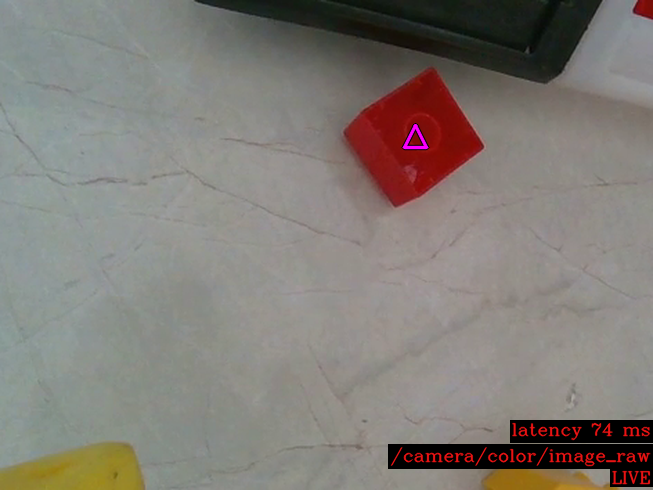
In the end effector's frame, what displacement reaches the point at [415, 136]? right 0.2 cm, up 3.3 cm, forward 10.7 cm
